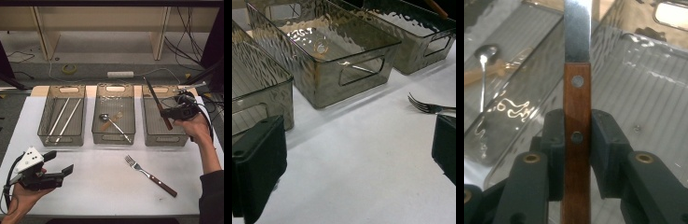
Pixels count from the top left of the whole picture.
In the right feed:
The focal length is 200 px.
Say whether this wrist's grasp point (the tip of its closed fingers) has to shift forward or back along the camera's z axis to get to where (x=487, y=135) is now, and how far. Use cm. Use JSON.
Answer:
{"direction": "forward", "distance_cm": 7.9}

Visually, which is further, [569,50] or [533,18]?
[533,18]

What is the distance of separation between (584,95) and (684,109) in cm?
19.4

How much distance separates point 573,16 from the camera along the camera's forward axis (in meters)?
0.089

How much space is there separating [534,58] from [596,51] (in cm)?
7.0

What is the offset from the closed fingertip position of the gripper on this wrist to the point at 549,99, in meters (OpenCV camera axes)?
(-0.023, -0.018, 0.065)

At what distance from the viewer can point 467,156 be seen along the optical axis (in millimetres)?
180

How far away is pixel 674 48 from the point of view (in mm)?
277

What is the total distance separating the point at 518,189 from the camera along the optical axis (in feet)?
0.172

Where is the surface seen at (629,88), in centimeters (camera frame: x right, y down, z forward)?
(6.6, -2.8, 25.7)

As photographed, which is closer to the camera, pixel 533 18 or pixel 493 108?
pixel 493 108

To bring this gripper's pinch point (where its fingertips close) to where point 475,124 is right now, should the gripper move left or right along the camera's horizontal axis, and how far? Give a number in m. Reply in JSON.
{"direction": "left", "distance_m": 0.086}

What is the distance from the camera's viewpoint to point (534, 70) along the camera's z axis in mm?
212

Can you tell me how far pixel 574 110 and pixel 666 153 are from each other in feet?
0.558

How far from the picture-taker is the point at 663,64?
26.9 centimetres

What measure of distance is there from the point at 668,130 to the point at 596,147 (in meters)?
0.176

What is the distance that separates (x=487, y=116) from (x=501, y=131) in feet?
0.113

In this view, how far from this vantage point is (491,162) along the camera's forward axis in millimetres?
220

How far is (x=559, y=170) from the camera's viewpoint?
0.070 metres

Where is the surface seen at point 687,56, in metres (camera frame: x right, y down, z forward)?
(0.142, -0.071, 0.271)

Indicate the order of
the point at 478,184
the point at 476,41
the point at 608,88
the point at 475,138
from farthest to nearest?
1. the point at 476,41
2. the point at 608,88
3. the point at 478,184
4. the point at 475,138

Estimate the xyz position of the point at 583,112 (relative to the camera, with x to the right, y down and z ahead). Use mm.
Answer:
(3, 0, 86)

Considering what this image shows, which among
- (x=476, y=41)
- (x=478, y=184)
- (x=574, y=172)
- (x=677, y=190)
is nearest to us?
(x=677, y=190)

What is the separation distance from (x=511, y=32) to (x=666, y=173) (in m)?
0.323

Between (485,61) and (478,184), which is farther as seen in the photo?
(485,61)

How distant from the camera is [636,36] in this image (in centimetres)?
29.1

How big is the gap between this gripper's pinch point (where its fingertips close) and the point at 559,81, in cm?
7.8
